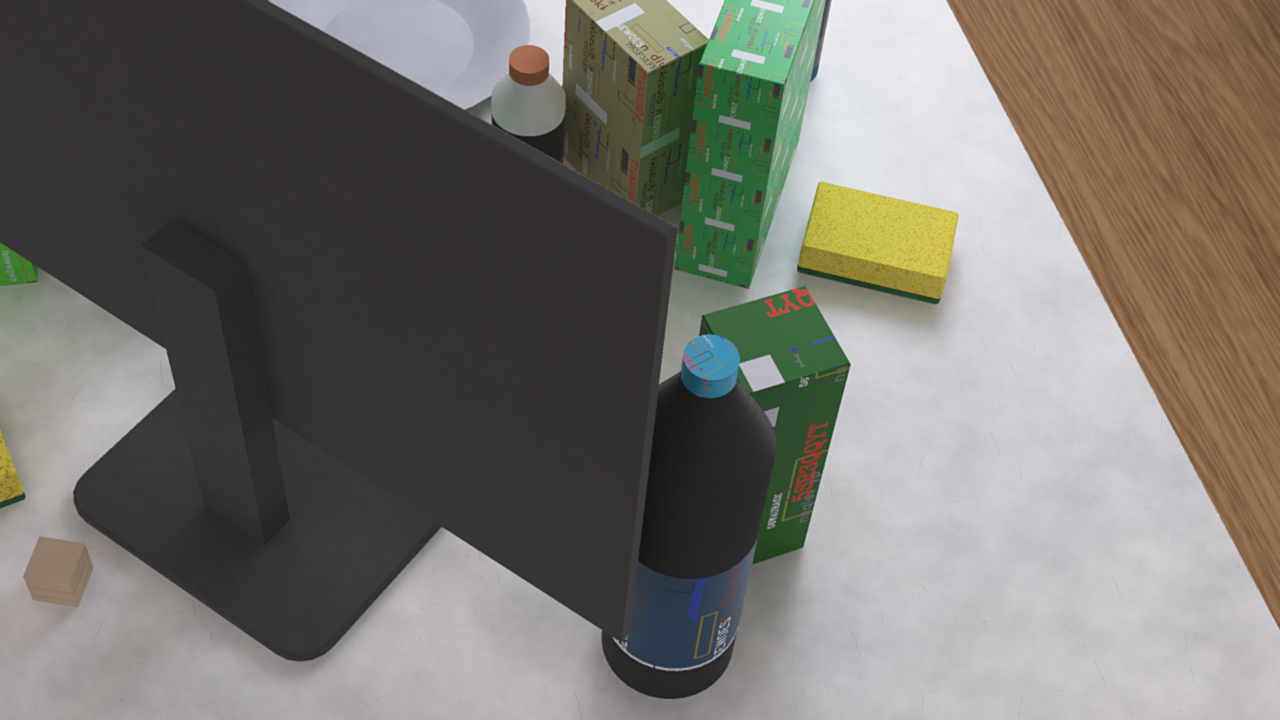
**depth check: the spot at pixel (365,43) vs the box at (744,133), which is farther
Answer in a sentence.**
Between the spot at pixel (365,43) and the box at (744,133), the object deeper in the scene is the spot at pixel (365,43).

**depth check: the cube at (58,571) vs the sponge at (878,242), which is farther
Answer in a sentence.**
Between the cube at (58,571) and the sponge at (878,242), the object deeper in the scene is the sponge.

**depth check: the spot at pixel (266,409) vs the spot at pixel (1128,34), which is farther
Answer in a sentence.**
Between the spot at pixel (266,409) and the spot at pixel (1128,34), the object deeper in the scene is the spot at pixel (1128,34).

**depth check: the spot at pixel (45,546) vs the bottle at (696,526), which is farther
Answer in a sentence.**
Between the spot at pixel (45,546) and the bottle at (696,526), the object deeper in the scene is the spot at pixel (45,546).

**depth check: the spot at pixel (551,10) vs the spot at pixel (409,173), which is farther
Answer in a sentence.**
Between the spot at pixel (551,10) and the spot at pixel (409,173), the object deeper in the scene is the spot at pixel (551,10).

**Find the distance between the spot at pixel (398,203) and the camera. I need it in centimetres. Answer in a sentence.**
Along the camera's viewing axis, the spot at pixel (398,203) is 87.7 centimeters out.

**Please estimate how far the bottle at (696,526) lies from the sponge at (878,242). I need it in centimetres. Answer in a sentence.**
In the real scene, the bottle at (696,526) and the sponge at (878,242) are separated by 44.4 centimeters, point to point.

